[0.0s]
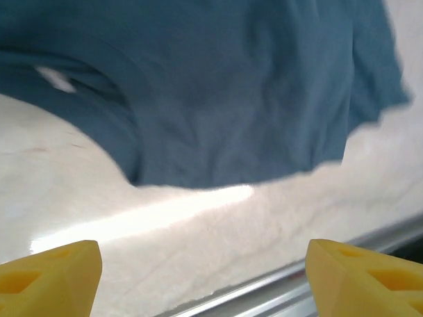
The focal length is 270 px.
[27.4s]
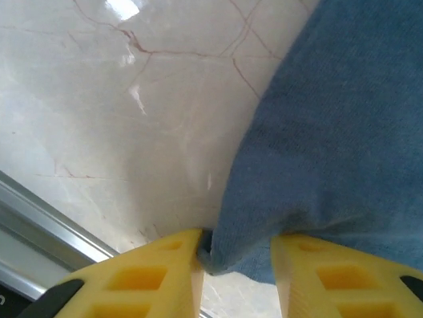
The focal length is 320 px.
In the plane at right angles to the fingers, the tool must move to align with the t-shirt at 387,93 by 30 mm to the right and 50 mm up.
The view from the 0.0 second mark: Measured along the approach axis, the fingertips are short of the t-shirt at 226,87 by 144 mm.
